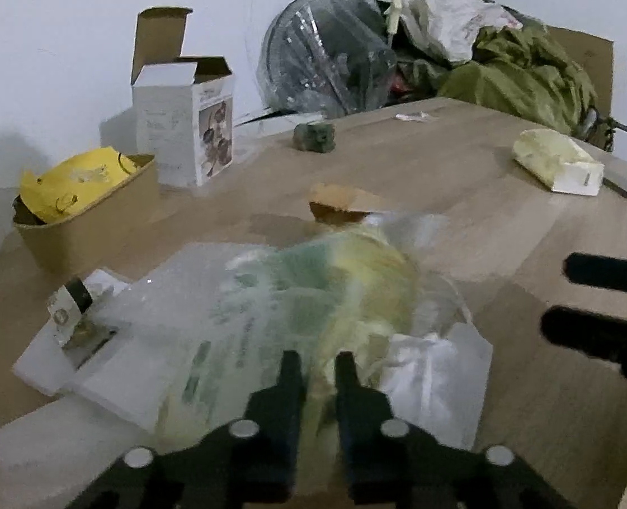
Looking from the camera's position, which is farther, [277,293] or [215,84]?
[215,84]

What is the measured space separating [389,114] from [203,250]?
53.1 centimetres

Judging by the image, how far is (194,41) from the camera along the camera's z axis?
1.958 feet

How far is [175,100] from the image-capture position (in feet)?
1.057

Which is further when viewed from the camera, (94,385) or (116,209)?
(116,209)

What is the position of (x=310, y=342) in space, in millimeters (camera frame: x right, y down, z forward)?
(-1, 34, 130)

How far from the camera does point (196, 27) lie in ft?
1.907

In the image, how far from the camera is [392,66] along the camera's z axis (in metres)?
0.745

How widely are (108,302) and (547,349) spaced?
282 mm

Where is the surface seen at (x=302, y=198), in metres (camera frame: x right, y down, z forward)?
(-0.011, -0.058, 0.351)

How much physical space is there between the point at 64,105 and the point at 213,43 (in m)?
0.357

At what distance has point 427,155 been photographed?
1.484ft

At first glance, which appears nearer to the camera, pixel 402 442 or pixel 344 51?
pixel 402 442

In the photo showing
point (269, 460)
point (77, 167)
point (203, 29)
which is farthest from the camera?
point (203, 29)

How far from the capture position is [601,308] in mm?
200

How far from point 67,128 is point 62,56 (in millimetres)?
133

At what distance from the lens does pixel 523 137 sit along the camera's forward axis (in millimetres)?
415

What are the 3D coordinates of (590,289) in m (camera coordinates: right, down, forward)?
(0.232, 0.026, 0.217)

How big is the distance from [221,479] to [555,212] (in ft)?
1.328

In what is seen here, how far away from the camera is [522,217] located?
312mm

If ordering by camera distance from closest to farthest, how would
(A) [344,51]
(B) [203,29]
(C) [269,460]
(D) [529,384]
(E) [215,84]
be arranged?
(C) [269,460] < (D) [529,384] < (E) [215,84] < (B) [203,29] < (A) [344,51]

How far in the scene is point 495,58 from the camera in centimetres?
79.1

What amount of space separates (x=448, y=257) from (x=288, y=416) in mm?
217
